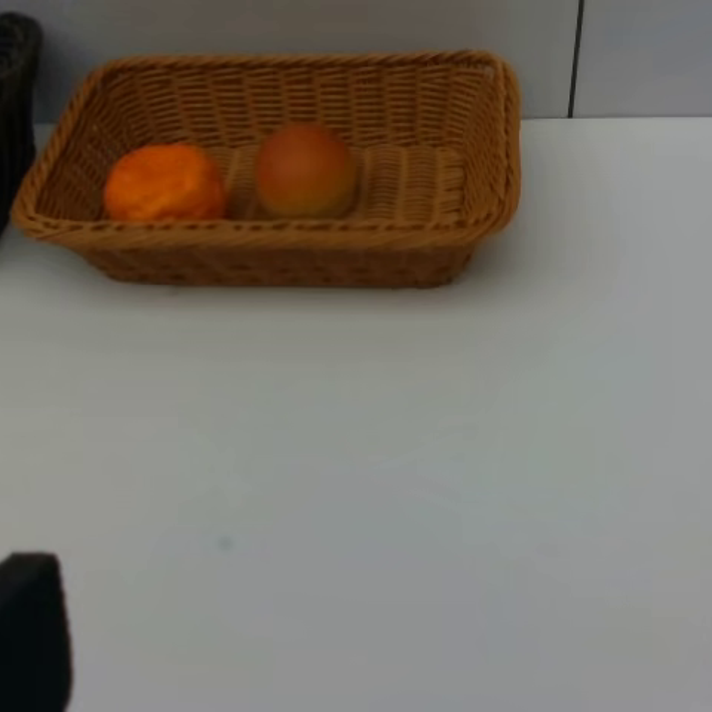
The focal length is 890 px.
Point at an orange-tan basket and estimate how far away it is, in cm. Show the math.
Pixel: (266, 266)
Edges: (31, 169), (521, 169)
Span in the image = 521 − 31 = 490 px
Physical span ≈ 29.3 cm
Distance from the camera = focal length × physical span ÷ span in the image = 890 × 29.3 ÷ 490 = 53.2 cm
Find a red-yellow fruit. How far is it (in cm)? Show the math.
Pixel: (306, 169)
Edges: (255, 169), (358, 169)
Span in the image = 358 − 255 = 103 px
Physical span ≈ 6.6 cm
Distance from the camera = focal length × physical span ÷ span in the image = 890 × 6.6 ÷ 103 = 57.0 cm
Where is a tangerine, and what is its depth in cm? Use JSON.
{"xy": [163, 184], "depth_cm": 53.2}
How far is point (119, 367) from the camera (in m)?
0.530
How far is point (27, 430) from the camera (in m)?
0.502
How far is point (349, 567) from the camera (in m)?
0.423
